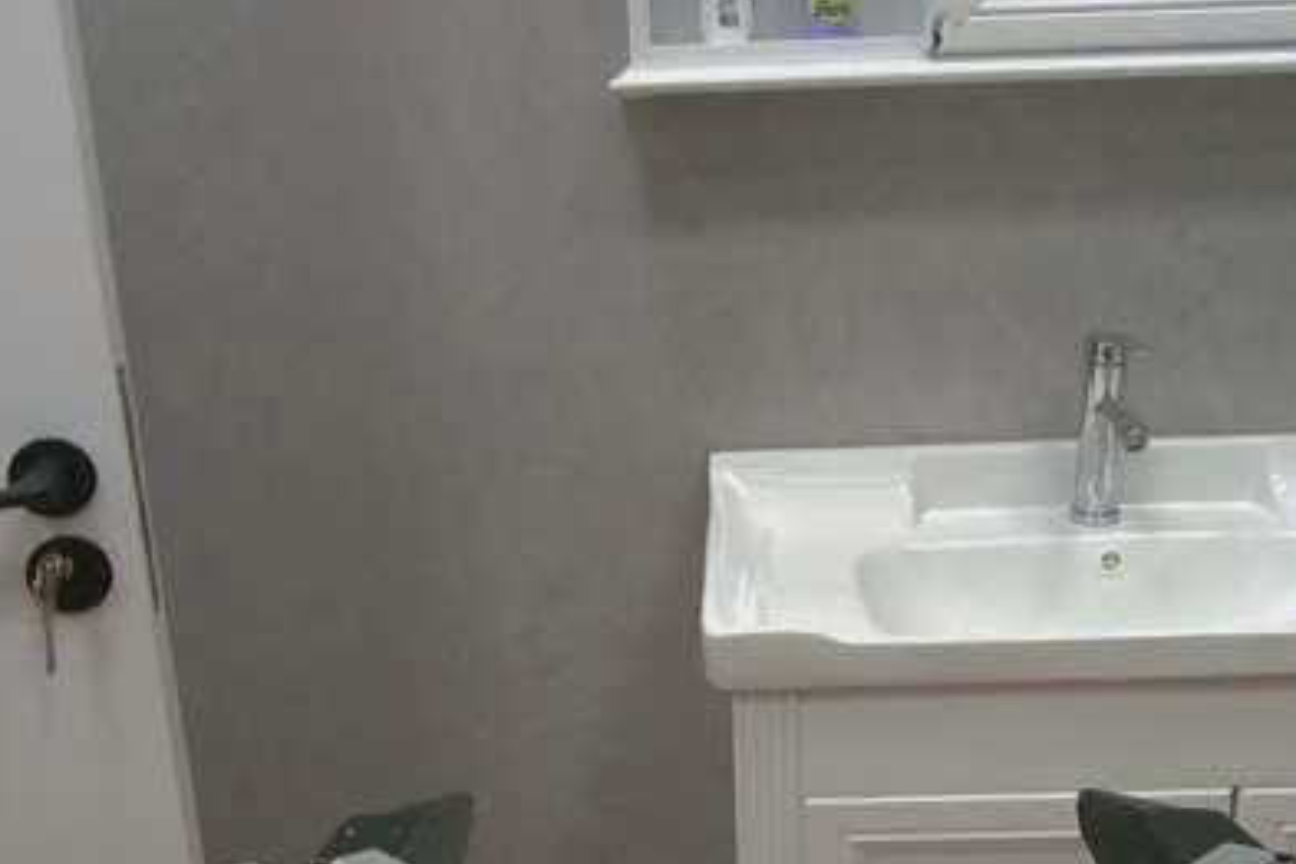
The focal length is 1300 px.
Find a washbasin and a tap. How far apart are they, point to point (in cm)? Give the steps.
Washbasin: at (872, 565), depth ≈ 124.8 cm
Tap: at (1112, 433), depth ≈ 129.0 cm
Gap across the image ≈ 27.7 cm
Depth gap = 129.0 - 124.8 = 4.2 cm
Distance = √(gap across the image² + depth gap²) = √(27.7² + 4.2²) = 28.0 cm
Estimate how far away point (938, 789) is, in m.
0.985
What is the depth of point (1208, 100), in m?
1.285
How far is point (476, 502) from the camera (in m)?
1.402
